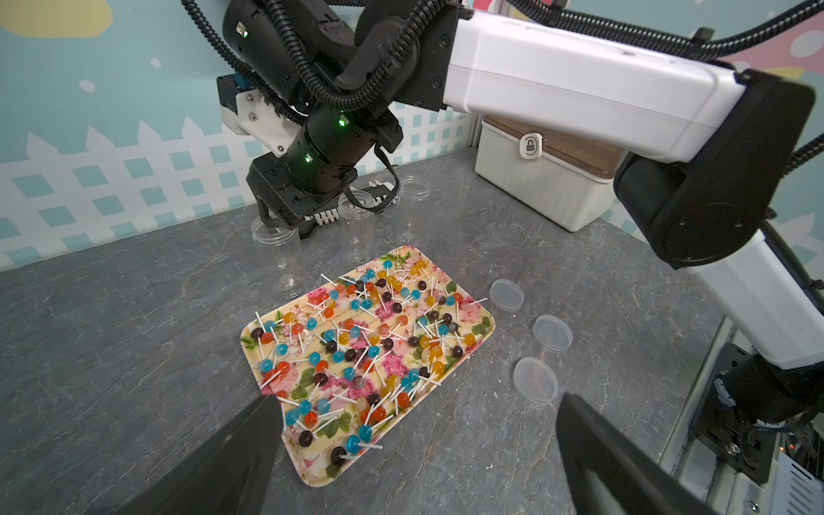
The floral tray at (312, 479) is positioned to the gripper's left.
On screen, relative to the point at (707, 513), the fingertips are higher.
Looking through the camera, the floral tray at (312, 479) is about 27.2 cm away.
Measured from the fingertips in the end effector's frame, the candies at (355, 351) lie 7.7 cm left, 18.8 cm down and 21.3 cm forward.
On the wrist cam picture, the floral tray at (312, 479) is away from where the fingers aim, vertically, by 21.7 cm down.
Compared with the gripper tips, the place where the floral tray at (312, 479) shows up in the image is lower.
